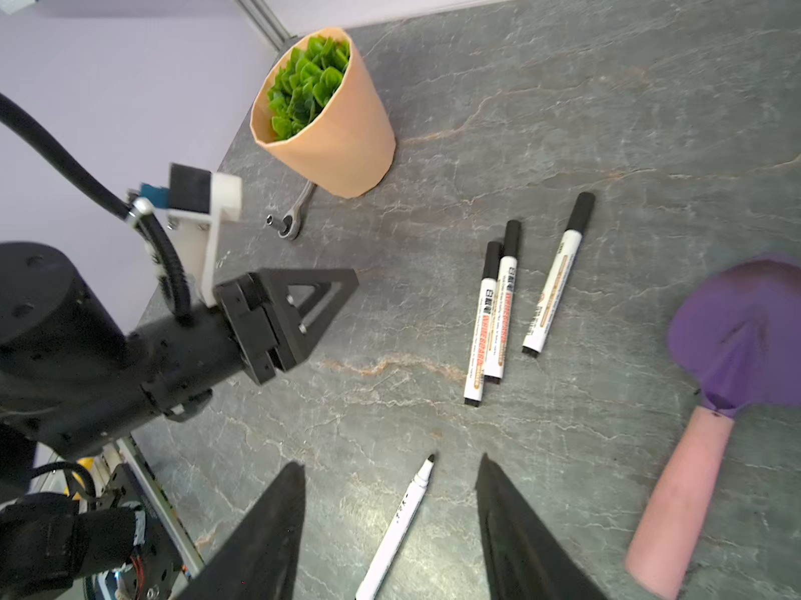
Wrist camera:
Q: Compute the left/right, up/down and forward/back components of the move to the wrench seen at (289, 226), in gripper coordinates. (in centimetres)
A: It's 13.1 cm left, 4.7 cm down and 38.4 cm forward in the gripper's frame.
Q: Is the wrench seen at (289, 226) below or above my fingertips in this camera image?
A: In the camera image, the wrench seen at (289, 226) is above the fingertips.
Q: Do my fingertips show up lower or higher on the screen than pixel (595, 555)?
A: In the 2D image, the fingertips appear higher than pixel (595, 555).
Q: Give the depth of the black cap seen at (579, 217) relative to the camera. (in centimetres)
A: It's 27.9 cm away.
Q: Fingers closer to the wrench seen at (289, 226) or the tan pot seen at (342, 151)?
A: The tan pot is the closer one.
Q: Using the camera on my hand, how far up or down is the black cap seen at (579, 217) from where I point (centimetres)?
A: 1.1 cm up in the tool frame.
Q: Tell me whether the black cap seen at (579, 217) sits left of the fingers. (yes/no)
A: no
